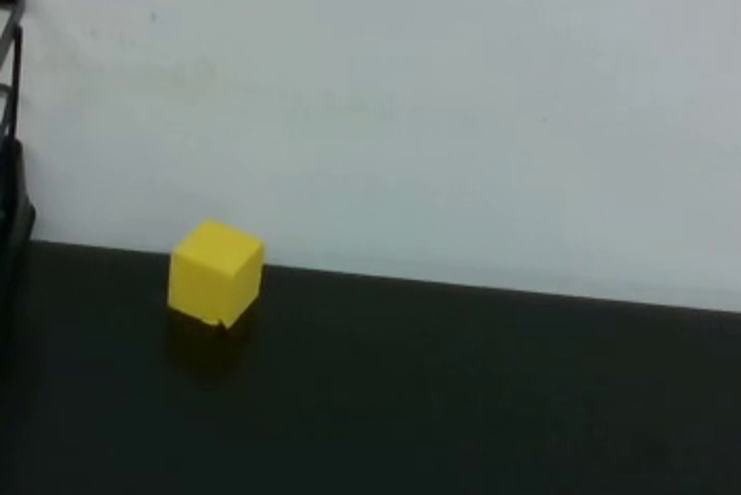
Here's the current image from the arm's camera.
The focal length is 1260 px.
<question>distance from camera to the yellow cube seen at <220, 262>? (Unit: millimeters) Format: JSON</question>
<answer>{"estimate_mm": 640}</answer>
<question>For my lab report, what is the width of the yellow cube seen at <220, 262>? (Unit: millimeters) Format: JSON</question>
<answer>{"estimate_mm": 49}</answer>
